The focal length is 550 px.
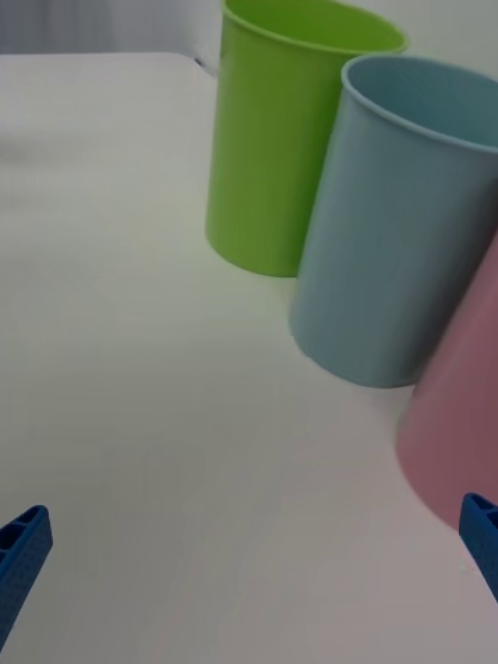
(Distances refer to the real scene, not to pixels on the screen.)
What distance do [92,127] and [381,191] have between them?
519 mm

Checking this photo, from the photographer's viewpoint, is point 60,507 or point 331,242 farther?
point 331,242

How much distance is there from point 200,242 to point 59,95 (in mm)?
392

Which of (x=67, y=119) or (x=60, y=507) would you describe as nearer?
(x=60, y=507)

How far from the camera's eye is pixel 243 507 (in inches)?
14.77

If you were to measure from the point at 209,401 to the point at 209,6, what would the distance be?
78.4cm

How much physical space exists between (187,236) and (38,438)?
28.9 cm

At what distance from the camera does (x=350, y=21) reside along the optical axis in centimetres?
53.9

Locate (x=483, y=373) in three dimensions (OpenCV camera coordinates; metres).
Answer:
(0.139, 0.025, 0.322)

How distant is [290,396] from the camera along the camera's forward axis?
1.495 ft

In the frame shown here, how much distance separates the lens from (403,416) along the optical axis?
0.439 metres

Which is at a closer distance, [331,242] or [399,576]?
[399,576]

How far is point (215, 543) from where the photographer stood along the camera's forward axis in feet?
1.159

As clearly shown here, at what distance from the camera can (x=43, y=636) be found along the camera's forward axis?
0.977ft

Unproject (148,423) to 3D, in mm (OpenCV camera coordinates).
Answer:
(-76, 70, 414)

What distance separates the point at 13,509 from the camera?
1.144 ft

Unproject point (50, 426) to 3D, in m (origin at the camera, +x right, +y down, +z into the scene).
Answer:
(-0.146, 0.069, 0.400)

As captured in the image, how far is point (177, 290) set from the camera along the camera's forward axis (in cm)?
53.3

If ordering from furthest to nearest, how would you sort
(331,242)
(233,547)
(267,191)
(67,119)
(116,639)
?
(67,119) → (267,191) → (331,242) → (233,547) → (116,639)

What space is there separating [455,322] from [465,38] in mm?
368

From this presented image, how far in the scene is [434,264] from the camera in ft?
1.262

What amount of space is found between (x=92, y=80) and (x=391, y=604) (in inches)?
33.21

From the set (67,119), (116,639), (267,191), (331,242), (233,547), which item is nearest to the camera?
(116,639)
